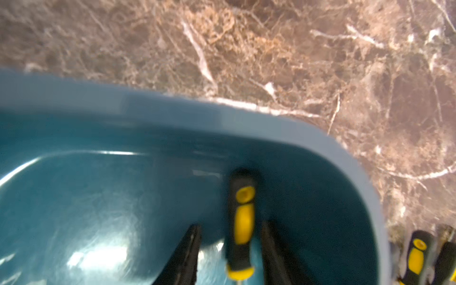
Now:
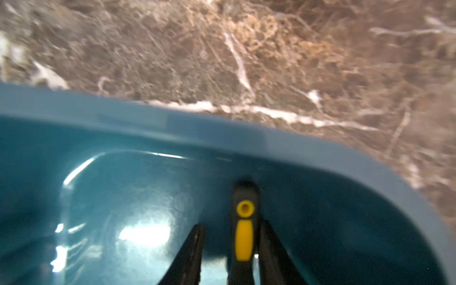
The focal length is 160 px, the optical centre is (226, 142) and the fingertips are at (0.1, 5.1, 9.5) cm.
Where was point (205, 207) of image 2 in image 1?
[175, 204]
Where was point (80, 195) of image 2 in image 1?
[8, 214]
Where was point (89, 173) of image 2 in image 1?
[19, 184]
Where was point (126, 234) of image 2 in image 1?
[81, 250]
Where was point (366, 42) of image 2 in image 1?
[307, 41]
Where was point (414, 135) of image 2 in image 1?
[344, 119]
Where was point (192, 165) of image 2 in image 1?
[158, 161]
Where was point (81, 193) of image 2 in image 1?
[9, 211]
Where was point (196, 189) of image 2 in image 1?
[163, 186]
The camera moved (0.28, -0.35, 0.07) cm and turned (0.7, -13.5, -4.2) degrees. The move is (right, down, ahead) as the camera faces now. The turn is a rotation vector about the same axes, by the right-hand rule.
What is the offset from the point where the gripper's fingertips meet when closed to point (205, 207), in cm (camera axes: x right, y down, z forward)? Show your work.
Match in image 1: (175, 204)
Lens distortion: small
Without the rotation = (175, 204) rotated by (-0.7, 13.5, 4.2) degrees = (210, 201)
Parallax in y = 201 - 207 = -6 px, too small to triangulate
Depth ≈ 9.4 cm
Right of the camera ≈ -1.2 cm
Down from the camera ≈ 3.6 cm
From the fingertips = (right, down, depth) - fingertips = (-1.2, 3.6, 9.4) - (0.1, 5.1, 9.5) = (-1.3, -1.5, -0.1) cm
Is that point where the fingertips would close? maybe
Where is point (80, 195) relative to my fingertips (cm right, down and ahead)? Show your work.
Match in image 1: (8, 214)
Lens distortion: small
Without the rotation = (8, 214) rotated by (-0.7, 13.5, 4.2) degrees = (87, 188)
Parallax in x = 87 - 80 = 7 px, too small to triangulate
Depth ≈ 8.7 cm
Right of the camera ≈ -8.0 cm
Down from the camera ≈ 2.7 cm
From the fingertips = (right, down, depth) - fingertips = (-8.0, 2.7, 8.7) - (0.1, 5.1, 9.5) = (-8.1, -2.4, -0.8) cm
Is that point where the fingertips would close? no
